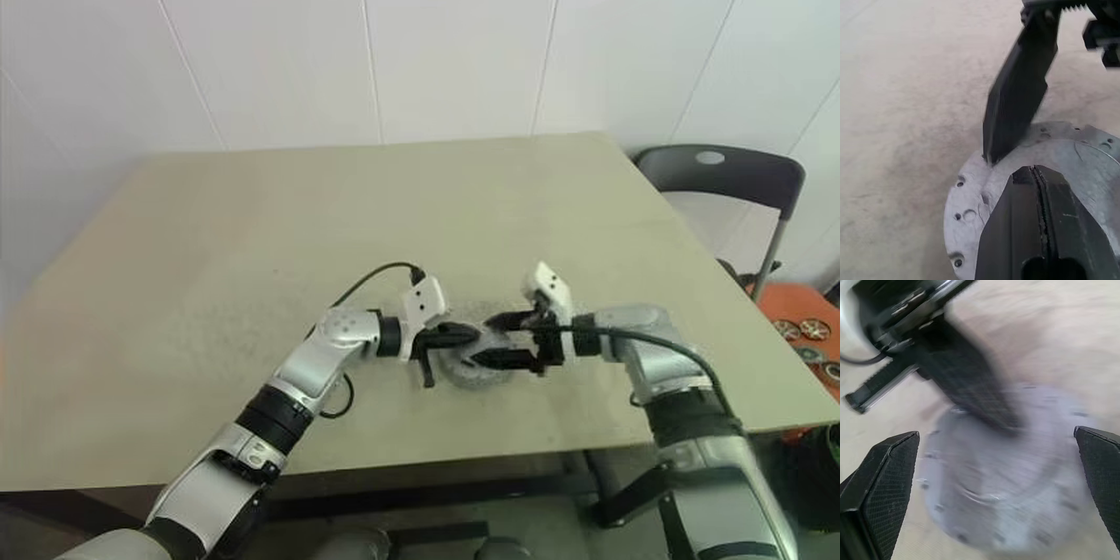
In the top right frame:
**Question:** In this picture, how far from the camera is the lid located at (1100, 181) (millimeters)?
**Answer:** Roughly 113 millimeters.

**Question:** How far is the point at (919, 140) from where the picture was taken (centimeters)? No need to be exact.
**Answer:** The camera is 18 centimeters from the point at (919, 140).

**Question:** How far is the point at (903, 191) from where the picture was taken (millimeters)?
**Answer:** About 153 millimeters.

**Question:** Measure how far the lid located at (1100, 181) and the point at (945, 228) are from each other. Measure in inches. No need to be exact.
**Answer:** About 3 inches.

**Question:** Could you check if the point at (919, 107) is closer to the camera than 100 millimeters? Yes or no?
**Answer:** No.

